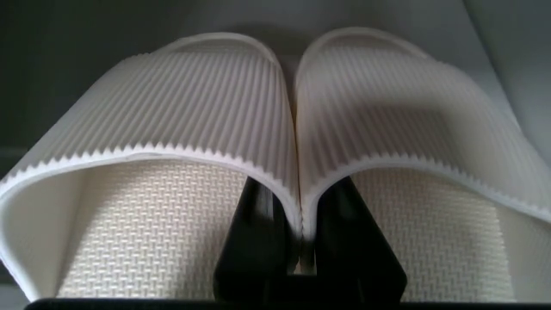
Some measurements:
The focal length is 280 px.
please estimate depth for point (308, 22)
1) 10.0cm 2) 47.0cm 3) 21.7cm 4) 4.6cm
3
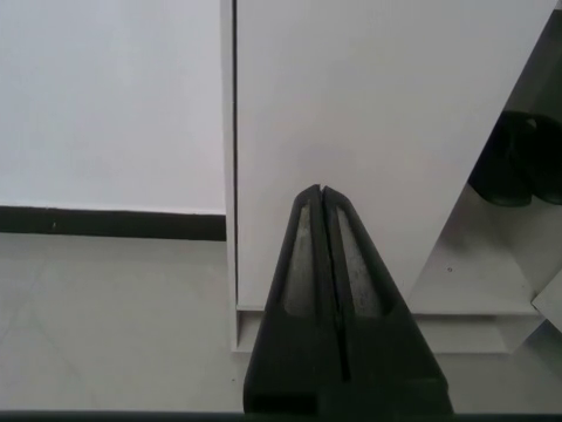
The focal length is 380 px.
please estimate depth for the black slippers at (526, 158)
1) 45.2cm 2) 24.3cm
1
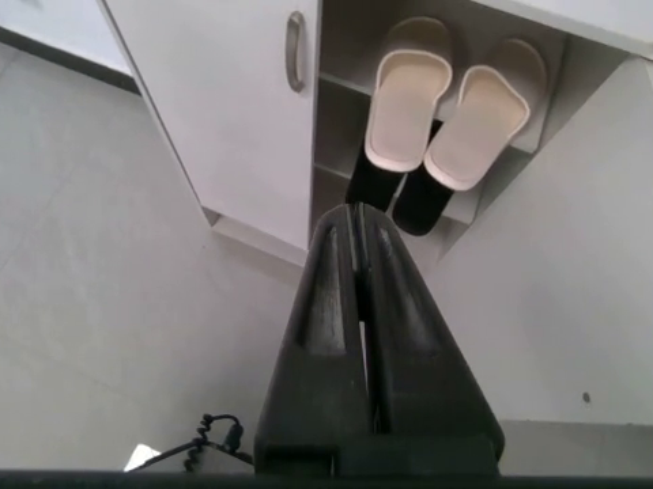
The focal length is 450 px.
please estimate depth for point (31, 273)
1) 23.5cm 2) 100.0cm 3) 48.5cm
2
